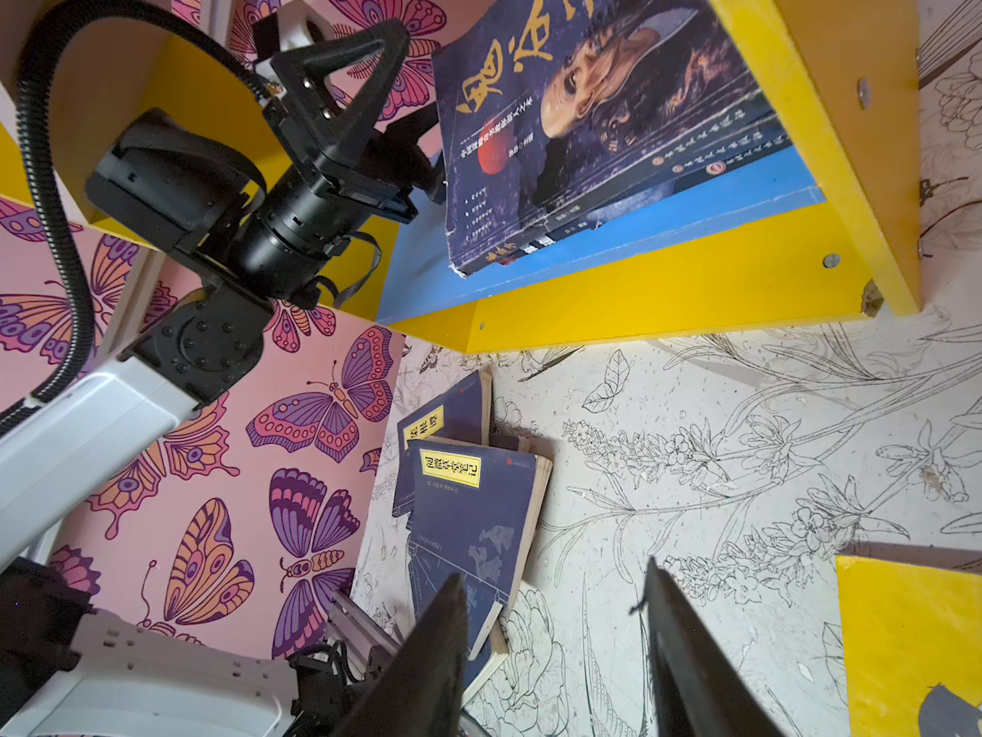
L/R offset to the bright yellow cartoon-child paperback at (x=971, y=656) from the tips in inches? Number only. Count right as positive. 7.4
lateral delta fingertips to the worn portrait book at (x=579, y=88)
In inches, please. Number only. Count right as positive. 0.6
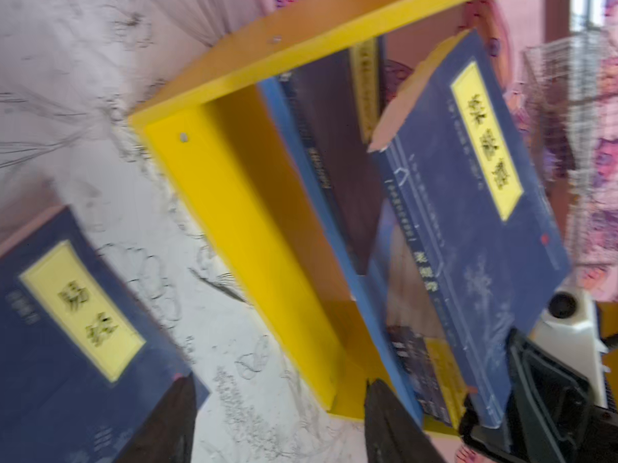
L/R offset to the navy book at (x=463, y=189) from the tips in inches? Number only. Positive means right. 4.1
